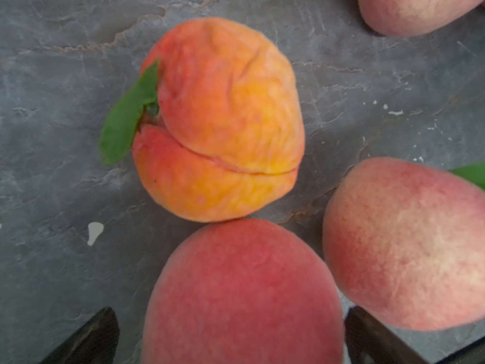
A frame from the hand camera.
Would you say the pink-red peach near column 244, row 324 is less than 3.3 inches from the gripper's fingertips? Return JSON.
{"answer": true}
